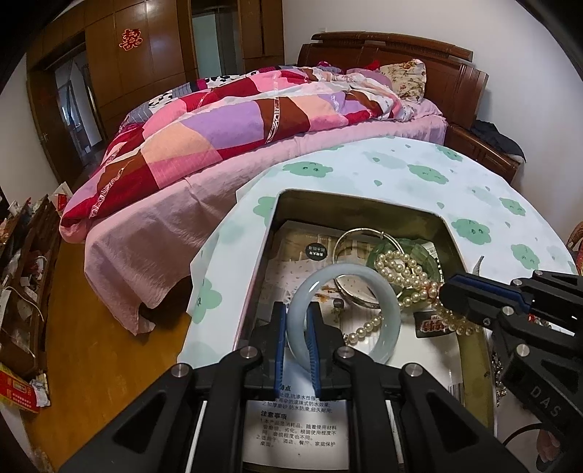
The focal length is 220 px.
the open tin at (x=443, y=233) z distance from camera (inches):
6.4
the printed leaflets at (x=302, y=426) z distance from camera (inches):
4.0
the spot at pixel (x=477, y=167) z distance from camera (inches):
12.2
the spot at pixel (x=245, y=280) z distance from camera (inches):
6.8
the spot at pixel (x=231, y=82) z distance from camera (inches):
30.8
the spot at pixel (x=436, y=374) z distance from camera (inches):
4.6
